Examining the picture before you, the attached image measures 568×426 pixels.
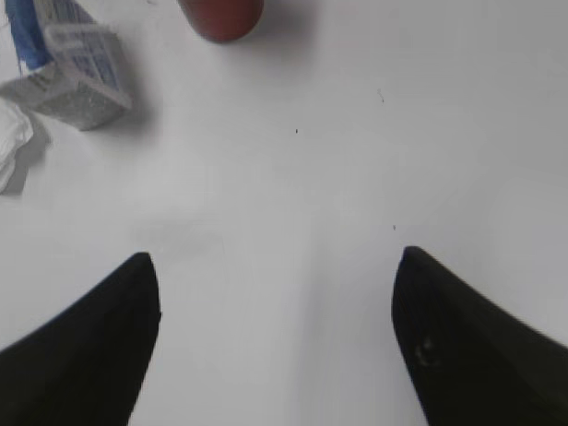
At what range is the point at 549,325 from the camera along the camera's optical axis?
32.4cm

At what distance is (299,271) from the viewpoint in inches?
12.94

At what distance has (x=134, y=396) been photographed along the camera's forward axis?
10.6cm

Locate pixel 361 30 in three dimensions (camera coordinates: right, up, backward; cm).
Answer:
(5.7, 13.2, -32.5)

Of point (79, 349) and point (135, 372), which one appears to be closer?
point (79, 349)

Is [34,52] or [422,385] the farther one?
[34,52]

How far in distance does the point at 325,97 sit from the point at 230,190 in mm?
96

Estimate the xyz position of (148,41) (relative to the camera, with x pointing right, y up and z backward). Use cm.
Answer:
(-9.9, 12.6, -33.0)

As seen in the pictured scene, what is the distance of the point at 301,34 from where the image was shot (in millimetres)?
326

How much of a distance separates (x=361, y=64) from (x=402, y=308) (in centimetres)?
24.9

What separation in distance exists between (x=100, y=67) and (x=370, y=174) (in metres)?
0.196

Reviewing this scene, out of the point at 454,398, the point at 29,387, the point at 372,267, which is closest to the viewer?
the point at 29,387

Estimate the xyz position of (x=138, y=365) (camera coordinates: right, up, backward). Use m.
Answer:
(-0.034, -0.035, -0.107)

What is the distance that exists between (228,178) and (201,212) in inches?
1.25

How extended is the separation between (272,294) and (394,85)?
17.5cm

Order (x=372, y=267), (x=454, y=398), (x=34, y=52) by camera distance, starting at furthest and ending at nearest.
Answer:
(x=372, y=267) > (x=34, y=52) > (x=454, y=398)

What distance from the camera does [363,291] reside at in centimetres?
32.8

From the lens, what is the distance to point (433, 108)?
12.74 inches

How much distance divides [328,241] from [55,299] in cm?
20.3

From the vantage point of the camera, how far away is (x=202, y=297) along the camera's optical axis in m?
0.332

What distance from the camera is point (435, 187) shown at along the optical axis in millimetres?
324

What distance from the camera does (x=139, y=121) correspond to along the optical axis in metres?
0.331

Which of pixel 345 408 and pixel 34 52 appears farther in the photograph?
pixel 345 408
